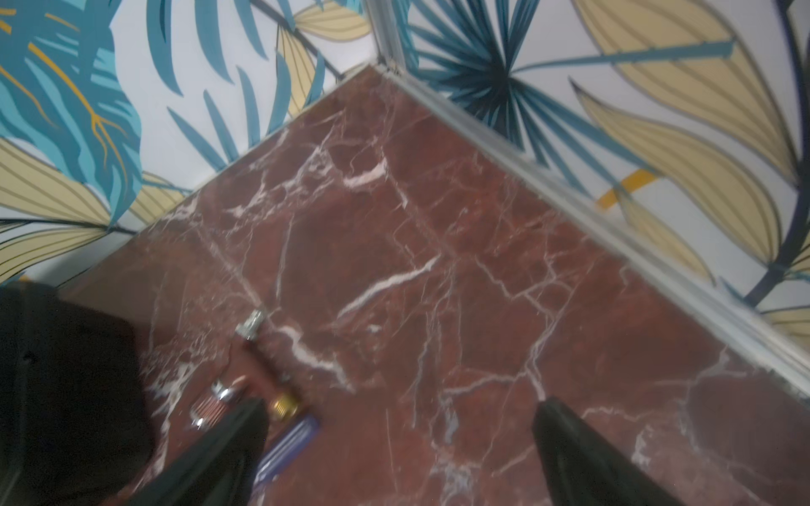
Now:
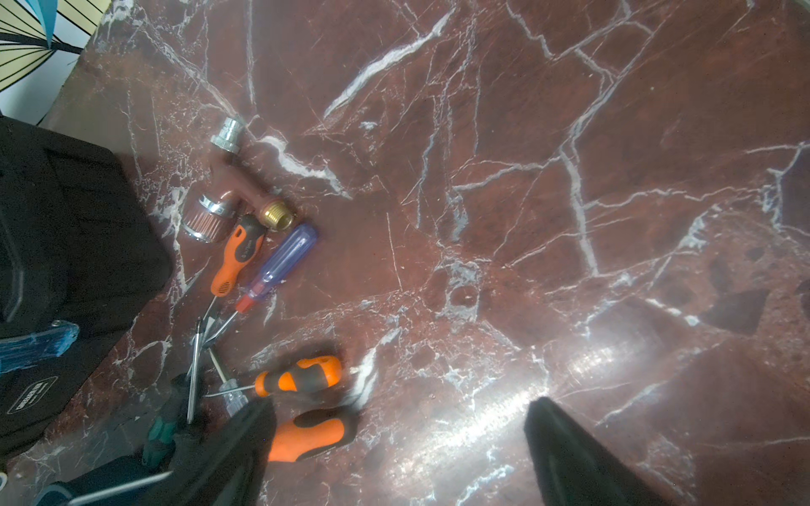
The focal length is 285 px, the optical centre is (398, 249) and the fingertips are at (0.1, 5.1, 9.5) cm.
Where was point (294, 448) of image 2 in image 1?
out of view
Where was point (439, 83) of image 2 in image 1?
[430, 303]
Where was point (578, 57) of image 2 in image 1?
[527, 299]
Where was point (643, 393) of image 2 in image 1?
out of view
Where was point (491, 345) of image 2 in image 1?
out of view
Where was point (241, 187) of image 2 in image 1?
[254, 374]
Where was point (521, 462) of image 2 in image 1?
out of view
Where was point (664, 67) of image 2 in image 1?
[585, 315]
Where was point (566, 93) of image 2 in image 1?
[523, 324]
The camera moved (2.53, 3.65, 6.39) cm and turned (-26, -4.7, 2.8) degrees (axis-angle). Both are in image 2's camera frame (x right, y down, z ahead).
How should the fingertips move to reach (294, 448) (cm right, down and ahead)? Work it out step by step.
In image 1: out of view, so can't triangulate
Depth ≈ 22.1 cm
Right of the camera ≈ -8.0 cm
Down from the camera ≈ 14.4 cm
Offset = (right, down, depth) - fingertips = (-8.0, 14.4, 22.1) - (0.1, 5.1, 9.5) = (-8.1, 9.3, 12.6) cm
If I closed now, would that point be between the fingertips? no
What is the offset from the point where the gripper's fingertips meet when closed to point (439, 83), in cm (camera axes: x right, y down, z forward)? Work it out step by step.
In image 1: (430, 303)
Lens distortion: small, but non-square pixels can throw off triangulation
Depth ≈ 22.1 cm
Right of the camera ≈ 3.2 cm
Down from the camera ≈ -12.1 cm
Offset = (right, down, depth) - fingertips = (3.2, -12.1, 22.1) - (0.1, 5.1, 9.5) = (3.1, -17.2, 12.6) cm
If I closed now, would that point be between the fingertips? no
